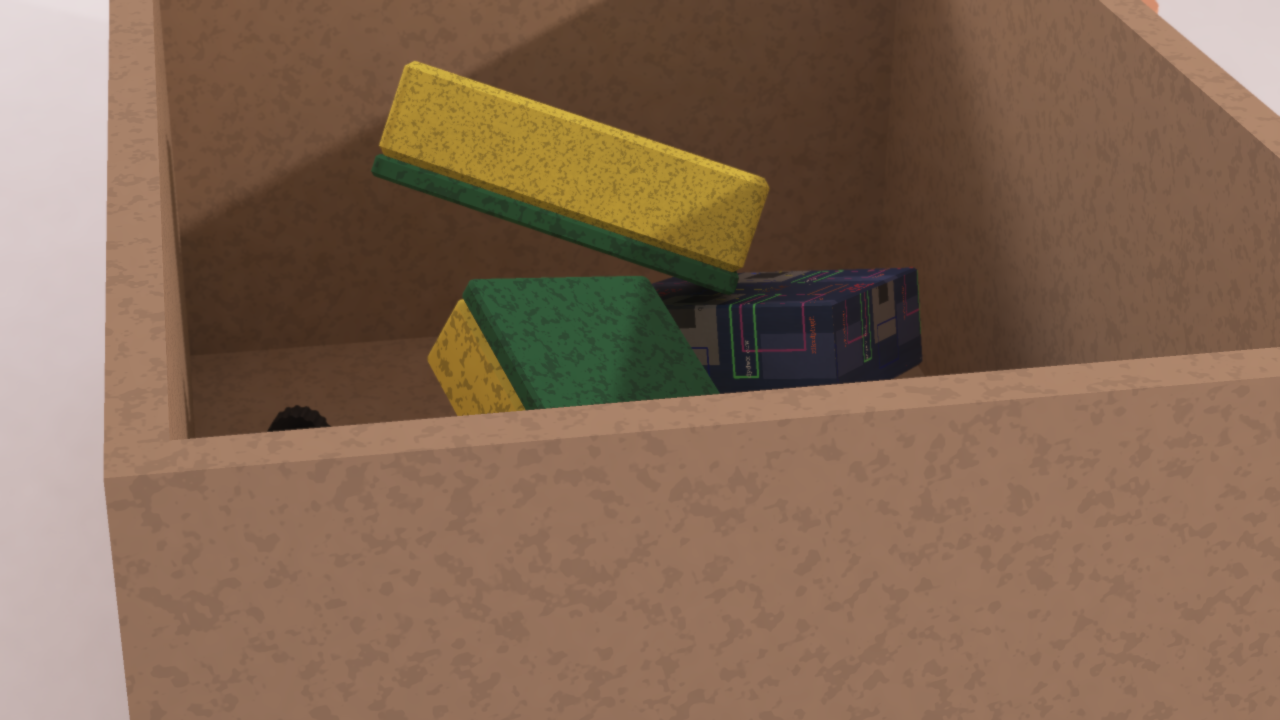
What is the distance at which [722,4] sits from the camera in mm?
757

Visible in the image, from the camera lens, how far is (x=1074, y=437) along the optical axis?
411mm

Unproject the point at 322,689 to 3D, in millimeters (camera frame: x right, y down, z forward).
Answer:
(-55, 57, 405)

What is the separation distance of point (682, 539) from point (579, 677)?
0.032 metres

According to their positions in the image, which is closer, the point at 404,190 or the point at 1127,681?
the point at 1127,681

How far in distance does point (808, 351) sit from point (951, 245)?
14.3 cm

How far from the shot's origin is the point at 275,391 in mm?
756

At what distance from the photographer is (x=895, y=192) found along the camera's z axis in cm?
78.7

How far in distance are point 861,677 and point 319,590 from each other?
0.334ft

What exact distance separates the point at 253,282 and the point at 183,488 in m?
0.395

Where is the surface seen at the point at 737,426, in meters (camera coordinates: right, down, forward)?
(0.017, 0.011, 0.397)

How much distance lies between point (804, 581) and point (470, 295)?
0.554ft

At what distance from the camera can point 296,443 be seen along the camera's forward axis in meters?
0.388

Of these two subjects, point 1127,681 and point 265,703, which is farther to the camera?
point 1127,681

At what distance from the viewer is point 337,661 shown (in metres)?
0.403

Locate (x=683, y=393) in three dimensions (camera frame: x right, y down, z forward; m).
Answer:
(0.011, 0.008, 0.564)

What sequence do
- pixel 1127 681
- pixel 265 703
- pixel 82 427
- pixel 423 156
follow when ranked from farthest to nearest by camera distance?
pixel 82 427
pixel 423 156
pixel 1127 681
pixel 265 703

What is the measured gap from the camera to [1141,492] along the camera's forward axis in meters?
0.420

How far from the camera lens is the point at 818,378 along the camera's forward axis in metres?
0.604

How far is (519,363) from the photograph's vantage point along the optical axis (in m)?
0.545

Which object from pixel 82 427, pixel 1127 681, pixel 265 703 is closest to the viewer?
pixel 265 703

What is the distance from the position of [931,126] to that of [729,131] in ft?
0.238
